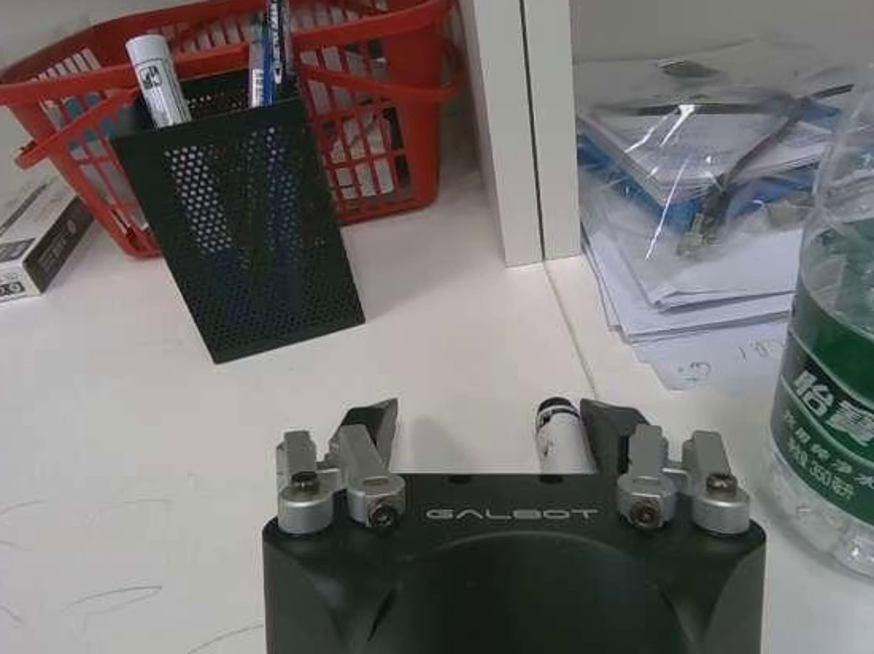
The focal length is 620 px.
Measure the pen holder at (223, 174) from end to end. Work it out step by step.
Physical span: about 13.1 cm
Opposite edges: (194, 79), (276, 346)
Span in pixels = sqrt((276 - 194)^2 + (346 - 79)^2) = 279 px
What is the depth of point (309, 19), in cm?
45.1
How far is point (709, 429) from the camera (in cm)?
21.5
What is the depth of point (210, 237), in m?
0.253
